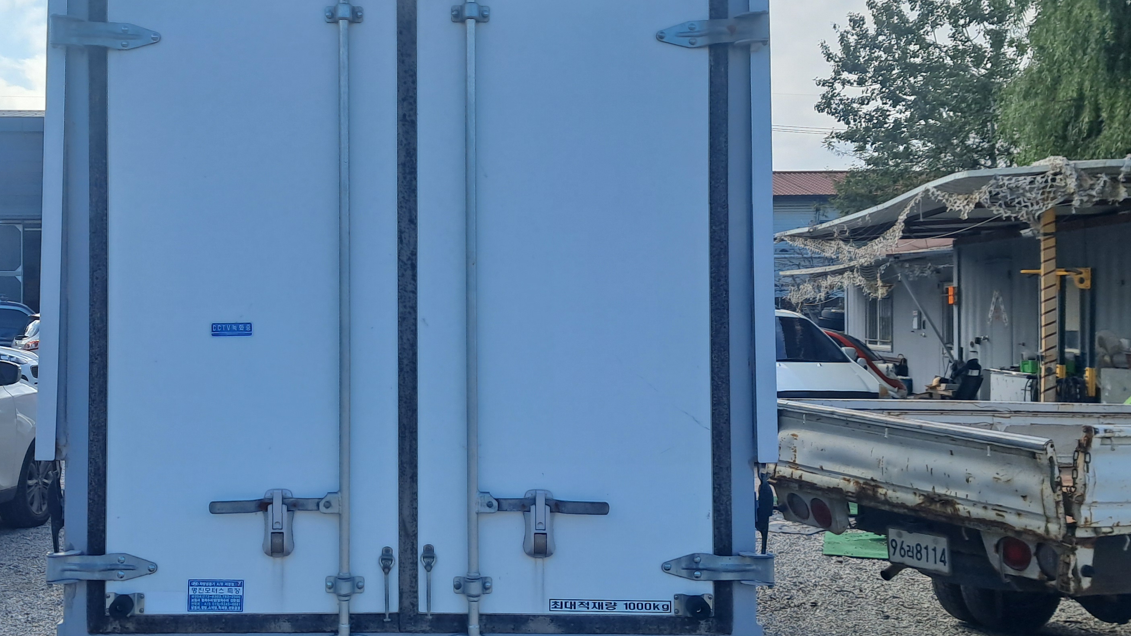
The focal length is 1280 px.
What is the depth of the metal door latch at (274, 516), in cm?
310.7
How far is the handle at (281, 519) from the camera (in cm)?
310.7
